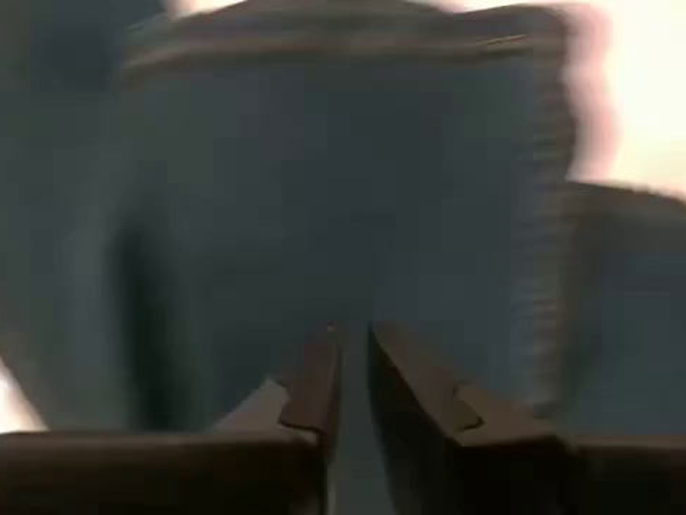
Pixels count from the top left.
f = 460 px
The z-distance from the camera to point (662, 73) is 25.5 cm.
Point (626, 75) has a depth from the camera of 25.6 cm.
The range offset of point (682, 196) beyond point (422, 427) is 18.1 cm.
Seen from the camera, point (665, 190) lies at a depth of 25.3 cm.
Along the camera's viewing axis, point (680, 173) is 25.7 cm out.
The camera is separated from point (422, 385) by 7.4 cm.
